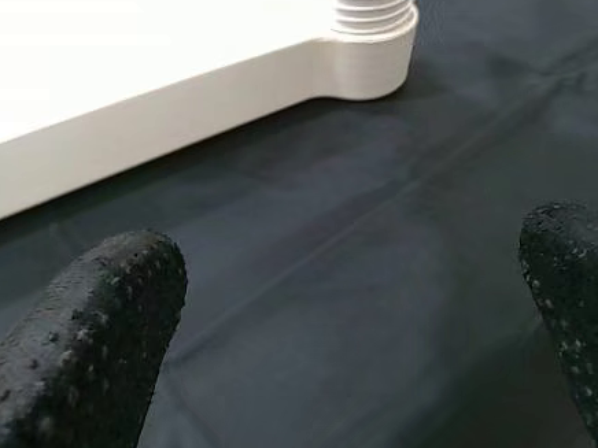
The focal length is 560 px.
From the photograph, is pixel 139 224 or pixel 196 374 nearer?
pixel 196 374

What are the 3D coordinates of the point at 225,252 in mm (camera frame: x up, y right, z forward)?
(-11, -29, 218)

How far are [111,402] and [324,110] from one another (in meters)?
0.221

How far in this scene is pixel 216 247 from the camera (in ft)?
0.725

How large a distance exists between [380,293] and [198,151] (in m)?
0.113

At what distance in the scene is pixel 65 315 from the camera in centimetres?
6.8

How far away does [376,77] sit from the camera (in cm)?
26.7

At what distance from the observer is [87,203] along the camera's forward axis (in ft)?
0.787

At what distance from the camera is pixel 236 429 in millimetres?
170

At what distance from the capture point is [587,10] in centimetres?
33.7

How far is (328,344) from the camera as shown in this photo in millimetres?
187

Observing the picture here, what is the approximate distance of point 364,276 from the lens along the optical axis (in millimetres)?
205

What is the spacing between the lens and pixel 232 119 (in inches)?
10.01

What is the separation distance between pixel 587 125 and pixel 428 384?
15.8 cm

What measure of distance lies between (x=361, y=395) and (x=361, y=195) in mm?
88

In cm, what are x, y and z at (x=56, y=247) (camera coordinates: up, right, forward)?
(-0.9, -9.6, 22.5)

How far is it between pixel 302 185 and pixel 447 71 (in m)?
0.116

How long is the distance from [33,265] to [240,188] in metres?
0.087

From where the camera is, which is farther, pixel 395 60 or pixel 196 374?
pixel 395 60

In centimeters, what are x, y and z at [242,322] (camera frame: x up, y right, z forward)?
(-3.3, -2.0, 19.5)
